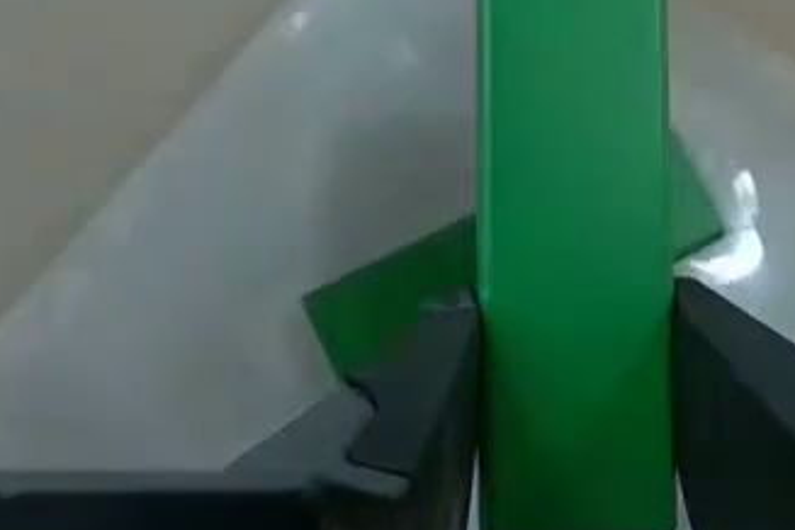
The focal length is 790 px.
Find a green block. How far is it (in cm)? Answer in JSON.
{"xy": [567, 203], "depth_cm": 9.7}
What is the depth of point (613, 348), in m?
0.095
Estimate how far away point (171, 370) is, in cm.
14.0
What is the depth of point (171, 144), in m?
0.150
